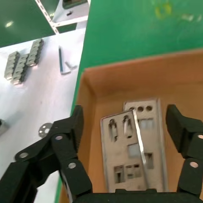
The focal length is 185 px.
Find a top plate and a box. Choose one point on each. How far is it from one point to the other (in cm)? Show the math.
Top plate: pixel (124, 148), depth ≈ 21.5 cm
Box: pixel (169, 72), depth ≈ 23.5 cm
Offset across the image ≈ 11.0 cm
Depth offset = 23.5 − 21.5 = 2.0 cm
Total distance = √(offset across the image² + depth offset²) = √(11.0² + 2.0²) = 11.2 cm
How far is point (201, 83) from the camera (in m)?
0.245
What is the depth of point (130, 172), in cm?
20.0
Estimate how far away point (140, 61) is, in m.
0.226
